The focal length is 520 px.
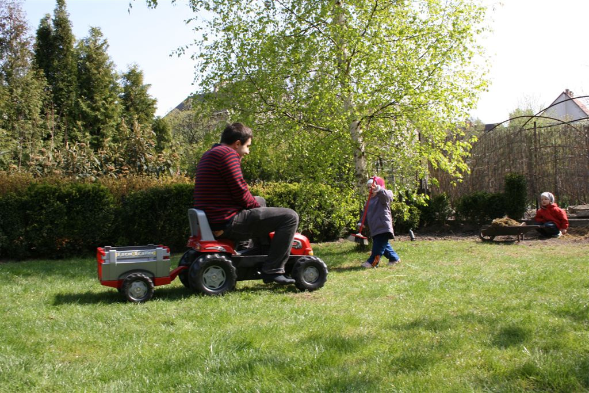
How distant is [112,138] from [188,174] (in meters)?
7.60

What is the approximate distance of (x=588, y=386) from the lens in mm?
2865

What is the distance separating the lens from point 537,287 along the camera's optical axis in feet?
18.3

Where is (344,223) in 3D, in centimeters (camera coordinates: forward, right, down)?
(976, 94, 51)

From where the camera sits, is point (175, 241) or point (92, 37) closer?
point (175, 241)

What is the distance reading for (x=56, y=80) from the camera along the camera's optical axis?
21.5 metres

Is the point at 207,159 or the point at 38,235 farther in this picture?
the point at 38,235

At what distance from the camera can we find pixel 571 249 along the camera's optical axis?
914 cm

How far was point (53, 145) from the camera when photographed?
53.1ft

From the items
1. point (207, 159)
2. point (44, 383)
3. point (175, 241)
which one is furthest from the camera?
point (175, 241)

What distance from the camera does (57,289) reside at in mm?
6156

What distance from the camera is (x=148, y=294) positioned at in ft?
17.5

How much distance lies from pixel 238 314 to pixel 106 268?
5.05ft

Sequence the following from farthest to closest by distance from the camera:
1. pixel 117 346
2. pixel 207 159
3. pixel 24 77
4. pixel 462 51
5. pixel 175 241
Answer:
pixel 24 77 > pixel 175 241 > pixel 462 51 > pixel 207 159 > pixel 117 346

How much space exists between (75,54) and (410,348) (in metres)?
22.3

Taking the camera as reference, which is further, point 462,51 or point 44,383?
point 462,51

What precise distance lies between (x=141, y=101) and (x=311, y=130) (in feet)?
53.5

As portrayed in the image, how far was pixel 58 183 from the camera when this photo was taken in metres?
9.54

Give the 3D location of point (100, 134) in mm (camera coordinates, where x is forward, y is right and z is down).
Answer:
(21969, -8198, -2623)

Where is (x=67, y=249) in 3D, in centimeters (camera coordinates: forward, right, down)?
(962, -420, 98)

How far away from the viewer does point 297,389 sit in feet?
9.69

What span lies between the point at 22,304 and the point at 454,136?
27.7 feet

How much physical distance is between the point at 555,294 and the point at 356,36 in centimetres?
508
